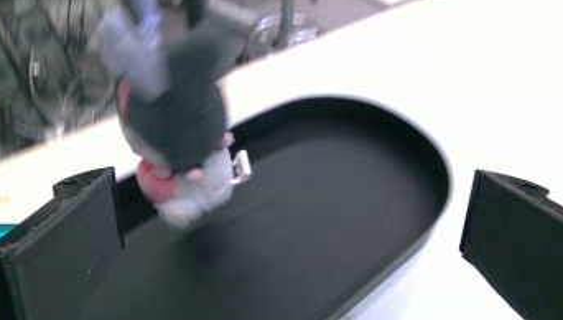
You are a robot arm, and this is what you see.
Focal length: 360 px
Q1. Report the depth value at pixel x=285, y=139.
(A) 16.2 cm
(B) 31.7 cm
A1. B

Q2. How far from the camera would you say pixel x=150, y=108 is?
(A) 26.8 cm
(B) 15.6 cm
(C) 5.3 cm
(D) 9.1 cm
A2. B

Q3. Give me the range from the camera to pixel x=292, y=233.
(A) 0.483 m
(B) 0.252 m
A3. B

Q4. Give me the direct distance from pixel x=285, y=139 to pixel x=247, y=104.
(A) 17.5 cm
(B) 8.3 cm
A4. B

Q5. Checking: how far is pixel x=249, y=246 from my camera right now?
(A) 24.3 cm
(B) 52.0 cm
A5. A

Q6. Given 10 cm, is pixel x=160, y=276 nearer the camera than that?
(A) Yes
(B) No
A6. B

